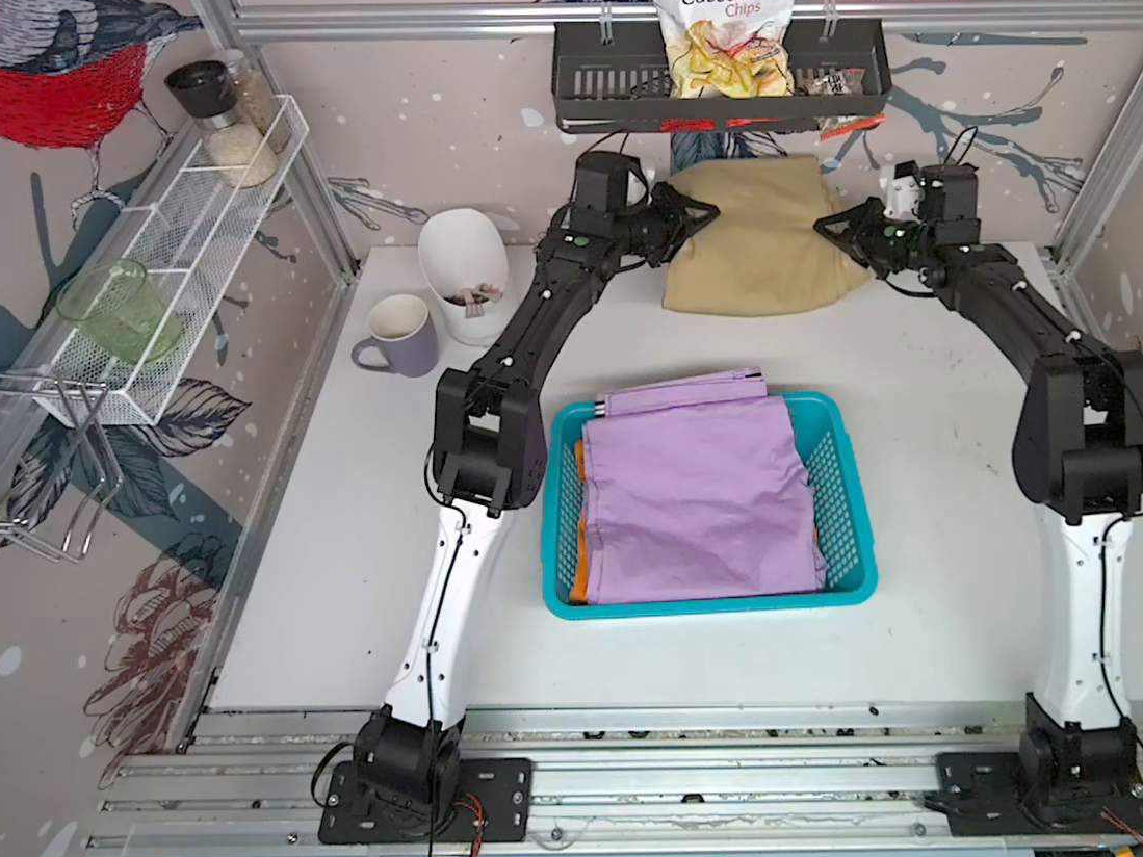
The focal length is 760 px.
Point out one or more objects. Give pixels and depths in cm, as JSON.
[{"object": "purple ceramic mug", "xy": [400, 326], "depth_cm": 106.8}, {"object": "glass jar on shelf", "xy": [245, 153], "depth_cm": 84.2}, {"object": "green glass cup", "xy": [119, 300], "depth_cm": 70.0}, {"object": "white wire shelf", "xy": [123, 348], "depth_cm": 68.3}, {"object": "black lid spice jar", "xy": [209, 92], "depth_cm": 79.8}]
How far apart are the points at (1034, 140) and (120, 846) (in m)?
1.402
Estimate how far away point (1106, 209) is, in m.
1.173
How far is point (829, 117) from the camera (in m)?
0.909
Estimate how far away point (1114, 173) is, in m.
1.135
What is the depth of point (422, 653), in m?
0.671
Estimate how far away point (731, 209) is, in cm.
101.5
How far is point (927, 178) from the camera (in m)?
0.853
